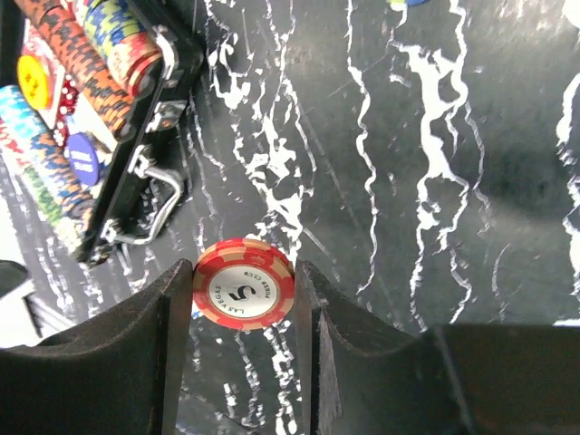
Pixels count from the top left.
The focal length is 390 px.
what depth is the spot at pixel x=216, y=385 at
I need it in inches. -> About 15.7 inches.
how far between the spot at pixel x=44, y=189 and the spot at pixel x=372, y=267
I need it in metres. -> About 0.352 metres.
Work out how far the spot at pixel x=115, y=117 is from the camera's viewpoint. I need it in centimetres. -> About 26.9 centimetres.
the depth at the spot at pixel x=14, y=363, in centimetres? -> About 4.0 centimetres.
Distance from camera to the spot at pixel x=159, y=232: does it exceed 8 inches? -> Yes.
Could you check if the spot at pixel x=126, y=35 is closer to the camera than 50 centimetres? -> Yes.
